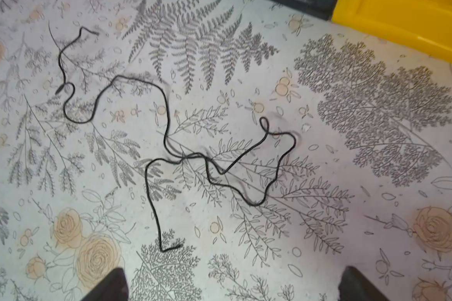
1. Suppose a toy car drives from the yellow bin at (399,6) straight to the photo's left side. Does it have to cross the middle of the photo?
yes
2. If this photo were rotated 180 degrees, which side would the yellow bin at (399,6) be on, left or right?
left
